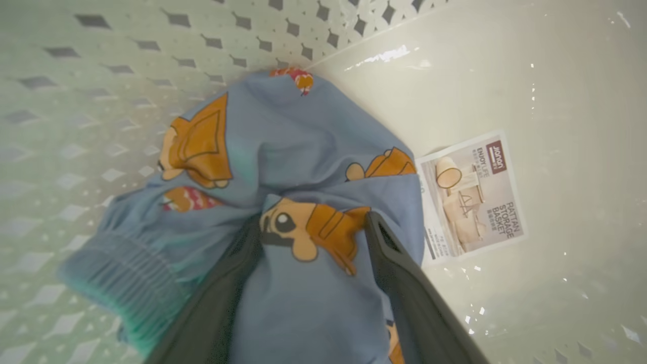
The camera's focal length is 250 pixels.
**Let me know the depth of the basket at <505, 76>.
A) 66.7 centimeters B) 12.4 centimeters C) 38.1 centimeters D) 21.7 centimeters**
B

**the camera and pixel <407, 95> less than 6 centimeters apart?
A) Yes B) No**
B

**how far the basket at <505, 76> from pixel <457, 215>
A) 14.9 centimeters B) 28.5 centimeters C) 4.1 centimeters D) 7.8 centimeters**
D

